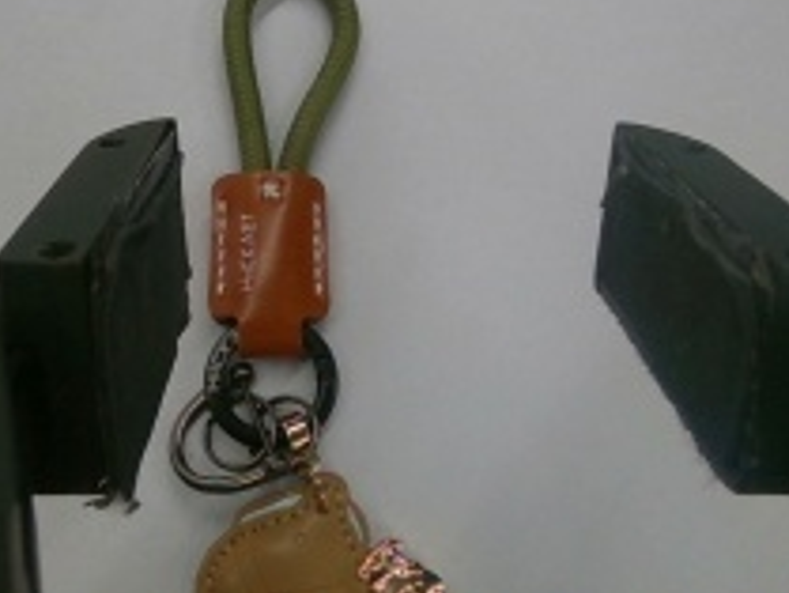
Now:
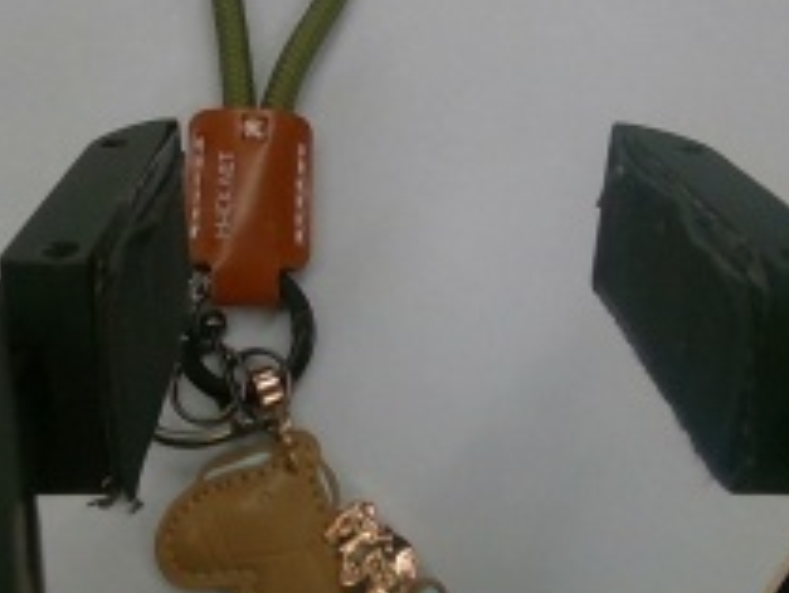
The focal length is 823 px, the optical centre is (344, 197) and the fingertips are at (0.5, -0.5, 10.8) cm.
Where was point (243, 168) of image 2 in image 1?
[263, 227]
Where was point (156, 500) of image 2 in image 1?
[195, 543]
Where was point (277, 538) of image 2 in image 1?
[311, 577]
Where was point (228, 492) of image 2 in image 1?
[263, 535]
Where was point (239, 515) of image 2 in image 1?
[275, 556]
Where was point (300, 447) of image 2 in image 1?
[329, 488]
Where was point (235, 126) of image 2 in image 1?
[255, 188]
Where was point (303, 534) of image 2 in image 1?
[337, 572]
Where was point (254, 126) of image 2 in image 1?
[272, 188]
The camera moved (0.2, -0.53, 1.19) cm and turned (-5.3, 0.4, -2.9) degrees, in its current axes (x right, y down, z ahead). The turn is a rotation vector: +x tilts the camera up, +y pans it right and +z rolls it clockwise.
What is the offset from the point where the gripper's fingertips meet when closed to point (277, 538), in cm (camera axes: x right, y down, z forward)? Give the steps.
Same point in image 1: (311, 577)
Lens distortion: small
Corrected for the turn = (311, 577) rotated by (5.3, -0.4, 2.9) degrees = (290, 486)
Parallax in y = 486 - 538 = -52 px
Pixels from centre = 486 - 197 = 289 px
Depth = (focal length * move down - pixels from centre * move ahead) / parallax = (823 * (-0.53) - 289 * 1.19) / (-52) = (-436.19 - 343.91) / (-52) = -780.1 / (-52) = 15.0 cm
Right of the camera = (x - centre x) * depth / focal length = (277 - 344) * 15.0 / 823 = -1.2 cm
Down from the camera = (y - centre y) * depth / focal length = (538 - 197) * 15.0 / 823 = 6.2 cm
Offset = (right, down, depth) - fingertips = (-1.2, 6.2, 15.0) - (0.5, -0.5, 10.8) = (-1.7, 6.7, 4.2) cm
Between the fingers? no
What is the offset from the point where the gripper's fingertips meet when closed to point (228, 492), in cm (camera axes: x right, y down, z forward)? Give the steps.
Same point in image 1: (263, 535)
Lens distortion: small
Corrected for the turn = (263, 535) rotated by (5.3, -0.4, 2.9) degrees = (245, 445)
Parallax in y = 445 - 492 = -47 px
Pixels from centre = 445 - 197 = 248 px
Depth = (focal length * move down - pixels from centre * move ahead) / parallax = (823 * (-0.53) - 248 * 1.19) / (-47) = (-436.19 - 295.12) / (-47) = -731.31 / (-47) = 15.6 cm
Right of the camera = (x - centre x) * depth / focal length = (228 - 344) * 15.6 / 823 = -2.2 cm
Down from the camera = (y - centre y) * depth / focal length = (492 - 197) * 15.6 / 823 = 5.6 cm
Offset = (right, down, depth) - fingertips = (-2.2, 5.6, 15.6) - (0.5, -0.5, 10.8) = (-2.7, 6.1, 4.8) cm
Between the fingers? no
